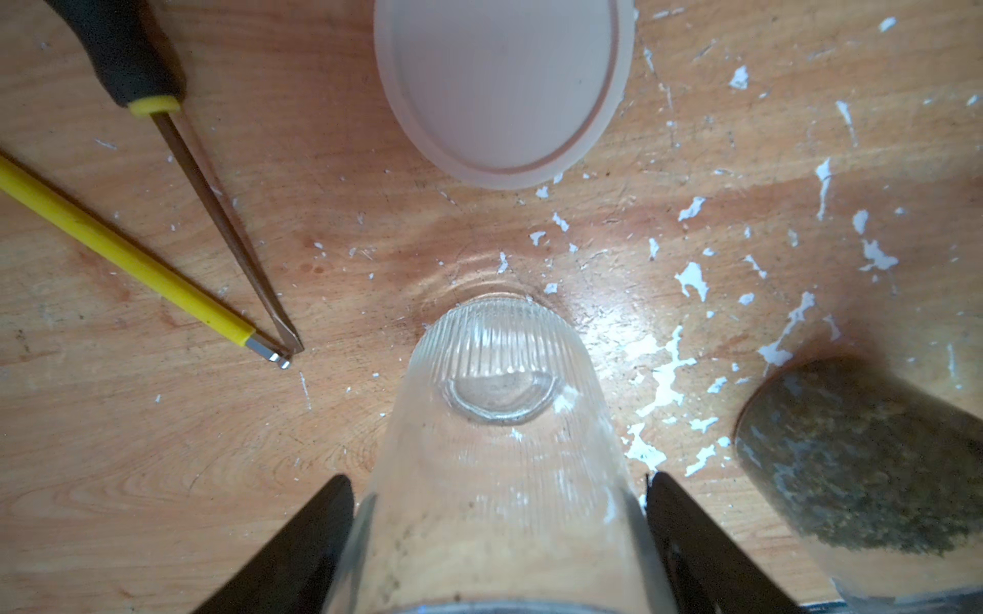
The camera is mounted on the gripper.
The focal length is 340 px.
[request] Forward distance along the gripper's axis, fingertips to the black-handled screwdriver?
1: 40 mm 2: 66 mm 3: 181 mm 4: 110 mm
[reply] 2
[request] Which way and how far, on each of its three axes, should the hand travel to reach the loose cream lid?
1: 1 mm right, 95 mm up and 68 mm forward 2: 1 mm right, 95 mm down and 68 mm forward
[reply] 1
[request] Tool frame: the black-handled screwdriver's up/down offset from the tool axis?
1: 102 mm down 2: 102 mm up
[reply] 2
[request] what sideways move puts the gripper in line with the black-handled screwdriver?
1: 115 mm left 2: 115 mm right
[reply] 1
